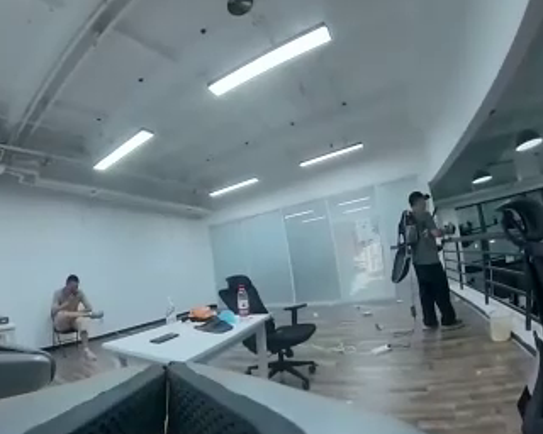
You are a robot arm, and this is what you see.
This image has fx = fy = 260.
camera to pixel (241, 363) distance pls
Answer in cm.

268 centimetres

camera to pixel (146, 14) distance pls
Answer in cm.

205 centimetres

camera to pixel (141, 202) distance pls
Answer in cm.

521 centimetres

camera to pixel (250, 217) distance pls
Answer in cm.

667 centimetres

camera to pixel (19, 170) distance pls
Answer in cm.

245 centimetres

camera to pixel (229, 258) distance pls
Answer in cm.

669 centimetres

